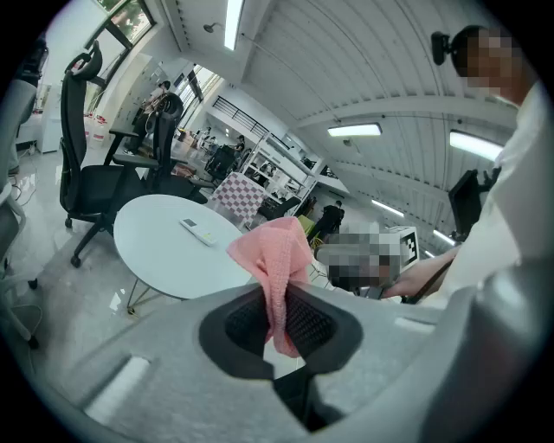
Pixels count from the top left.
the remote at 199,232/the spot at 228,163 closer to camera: the remote at 199,232
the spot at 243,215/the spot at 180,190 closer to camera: the spot at 180,190
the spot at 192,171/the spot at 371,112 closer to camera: the spot at 371,112
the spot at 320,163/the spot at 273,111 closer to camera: the spot at 273,111
